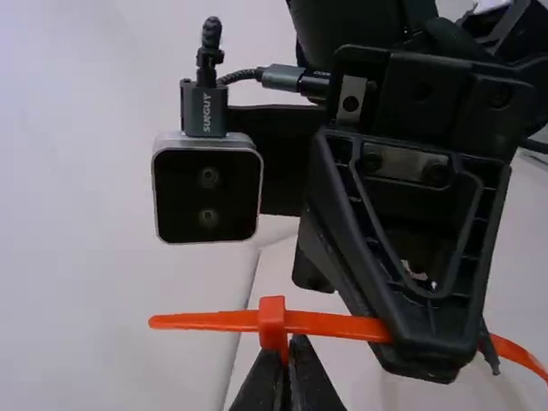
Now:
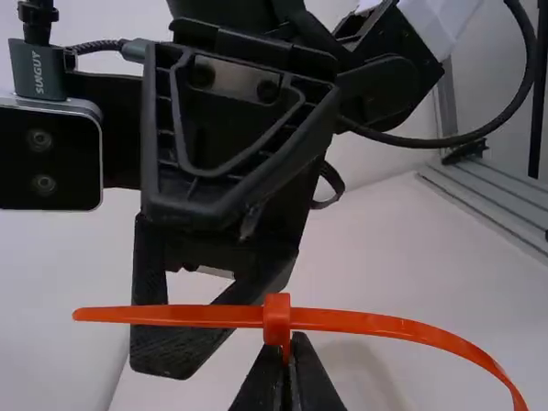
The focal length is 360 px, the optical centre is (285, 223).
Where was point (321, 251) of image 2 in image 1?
hidden
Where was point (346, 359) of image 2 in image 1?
hidden
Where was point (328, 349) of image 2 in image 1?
hidden
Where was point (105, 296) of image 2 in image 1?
[215, 292]
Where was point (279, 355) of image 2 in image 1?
on the gripper
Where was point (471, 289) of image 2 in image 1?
out of view
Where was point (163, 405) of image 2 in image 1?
hidden
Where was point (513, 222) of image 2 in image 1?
out of view
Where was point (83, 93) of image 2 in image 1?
moved
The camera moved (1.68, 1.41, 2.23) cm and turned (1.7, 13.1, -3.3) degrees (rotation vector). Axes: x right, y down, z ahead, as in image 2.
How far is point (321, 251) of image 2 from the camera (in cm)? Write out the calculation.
In image 1: hidden, so can't triangulate
Depth by eye ≈ 72.3 cm
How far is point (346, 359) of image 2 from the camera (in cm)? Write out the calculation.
In image 1: hidden, so can't triangulate
Depth by eye ≈ 46.3 cm
